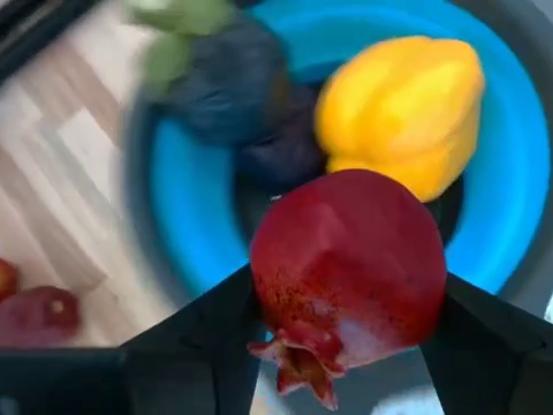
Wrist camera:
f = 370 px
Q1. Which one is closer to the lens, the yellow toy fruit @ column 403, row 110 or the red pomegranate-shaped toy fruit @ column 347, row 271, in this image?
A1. the red pomegranate-shaped toy fruit

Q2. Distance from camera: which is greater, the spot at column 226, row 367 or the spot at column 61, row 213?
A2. the spot at column 61, row 213

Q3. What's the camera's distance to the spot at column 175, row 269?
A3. ~17.1 centimeters

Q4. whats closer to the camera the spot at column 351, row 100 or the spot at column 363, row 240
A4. the spot at column 363, row 240

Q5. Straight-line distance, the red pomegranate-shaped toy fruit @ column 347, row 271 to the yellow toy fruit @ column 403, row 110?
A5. ~9.9 centimeters

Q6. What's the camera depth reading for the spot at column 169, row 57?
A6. ~14.6 centimeters

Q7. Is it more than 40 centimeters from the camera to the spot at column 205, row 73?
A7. no

